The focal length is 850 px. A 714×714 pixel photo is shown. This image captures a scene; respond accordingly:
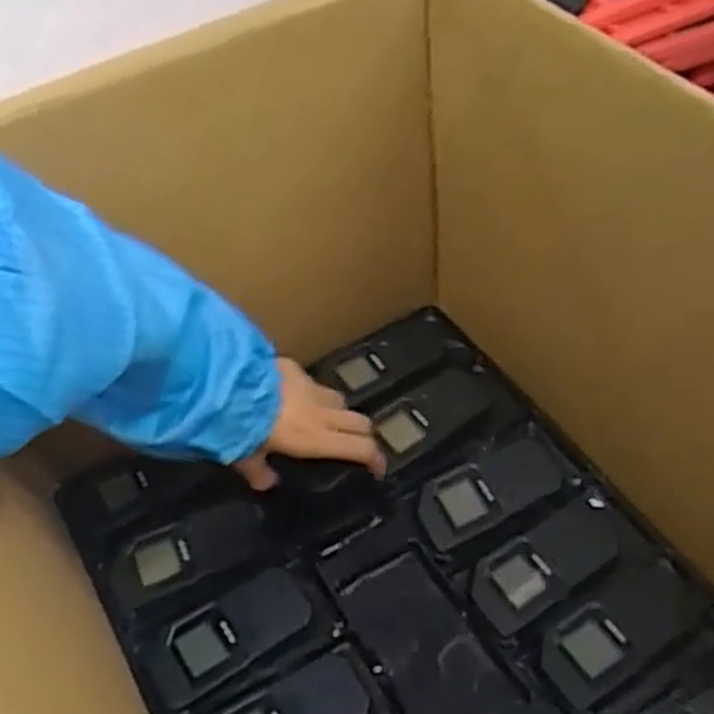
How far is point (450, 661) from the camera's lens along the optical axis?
58.4 centimetres

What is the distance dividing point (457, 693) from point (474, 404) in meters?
0.225

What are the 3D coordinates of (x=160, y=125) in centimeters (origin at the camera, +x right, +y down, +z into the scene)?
(-14.2, -16.7, 61.2)

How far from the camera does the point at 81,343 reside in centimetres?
34.9

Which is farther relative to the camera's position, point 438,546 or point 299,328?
point 299,328

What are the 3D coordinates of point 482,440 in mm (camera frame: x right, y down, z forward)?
(99, 66, 676)

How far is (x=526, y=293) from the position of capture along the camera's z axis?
71.6 cm

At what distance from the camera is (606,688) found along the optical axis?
55.8cm

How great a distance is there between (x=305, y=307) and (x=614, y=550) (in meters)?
0.344

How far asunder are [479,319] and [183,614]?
13.95 inches

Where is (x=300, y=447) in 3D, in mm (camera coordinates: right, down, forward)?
(-39, 62, 586)

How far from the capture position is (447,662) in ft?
1.915

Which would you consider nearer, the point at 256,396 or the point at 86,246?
the point at 86,246

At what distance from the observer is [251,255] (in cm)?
73.9

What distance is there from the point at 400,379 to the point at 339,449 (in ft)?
0.460

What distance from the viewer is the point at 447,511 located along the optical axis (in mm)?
640

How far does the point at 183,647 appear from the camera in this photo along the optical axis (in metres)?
0.576

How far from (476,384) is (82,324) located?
419 millimetres

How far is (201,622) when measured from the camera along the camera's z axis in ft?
1.919

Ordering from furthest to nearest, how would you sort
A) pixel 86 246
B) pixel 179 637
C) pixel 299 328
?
pixel 299 328, pixel 179 637, pixel 86 246

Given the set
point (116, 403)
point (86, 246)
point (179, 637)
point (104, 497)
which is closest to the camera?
point (86, 246)

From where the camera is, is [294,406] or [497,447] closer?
[294,406]

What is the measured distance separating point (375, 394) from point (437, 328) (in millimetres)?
101
